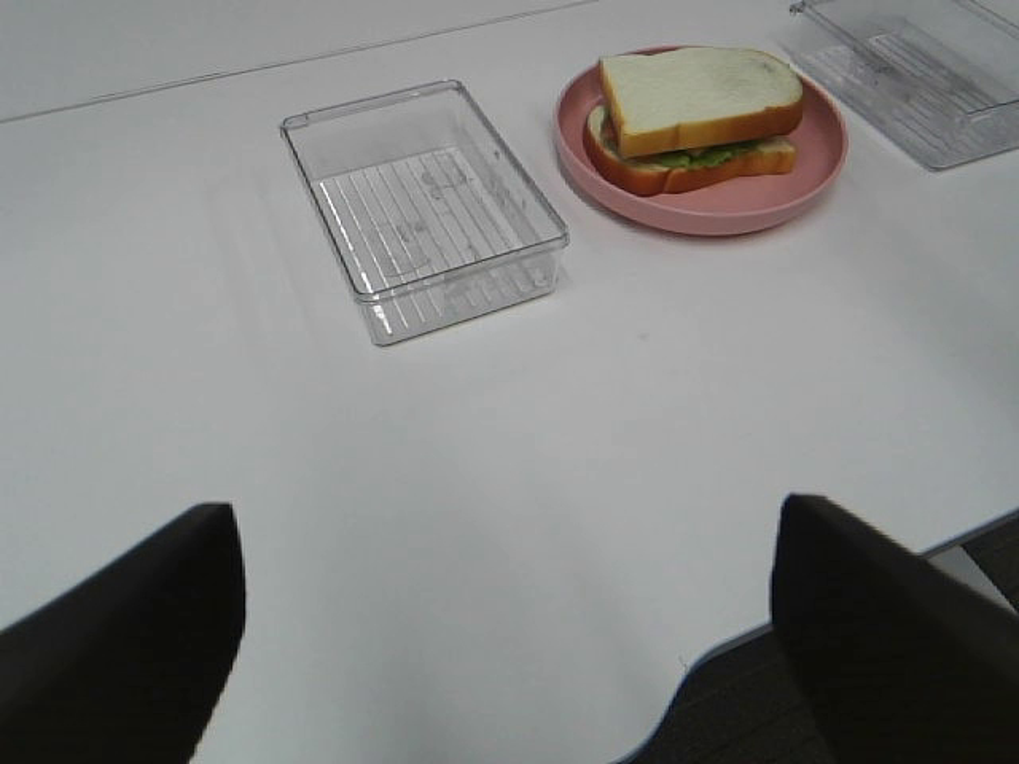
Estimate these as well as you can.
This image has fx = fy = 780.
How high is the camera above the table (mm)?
It's 356mm up.
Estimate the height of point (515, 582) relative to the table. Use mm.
It's 0mm up.
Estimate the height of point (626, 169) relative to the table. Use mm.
Its height is 22mm.
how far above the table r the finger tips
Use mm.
The tips are 244mm up.
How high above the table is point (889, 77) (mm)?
Its height is 40mm.
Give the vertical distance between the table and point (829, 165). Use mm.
It's 22mm up.
